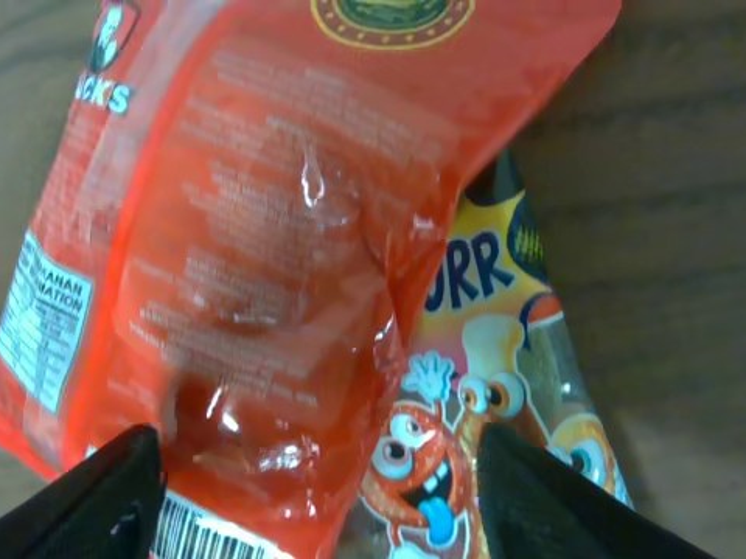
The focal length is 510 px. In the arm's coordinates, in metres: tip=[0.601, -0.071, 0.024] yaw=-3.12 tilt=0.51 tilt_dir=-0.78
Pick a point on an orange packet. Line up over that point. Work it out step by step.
Orange packet: pixel (288, 126)
Going straight down, the gripper lands at: (311, 461)
Gap right in the image ≈ -0.002 m
Gap up in the image ≈ 0.060 m
Image right, in the arm's axes = (cos(yaw), sin(yaw)) = (cos(-3.12), sin(-3.12)) = (-1.000, -0.022)
Image up, in the arm's axes = (-sin(yaw), cos(yaw)) = (0.022, -1.000)
Move = gap right * image right + gap up * image up = -0.002 * (-1.000, -0.022) + 0.060 * (0.022, -1.000) = (0.003, -0.060) m
Goal = tip + move = (0.601, -0.071) + (0.003, -0.060) = (0.604, -0.131) m
Length of the move = sqrt(0.003^2 + (-0.060)^2) = 0.060 m
Lined up before moving (within 0.02 m)? 0.060 >= 0.02, so no
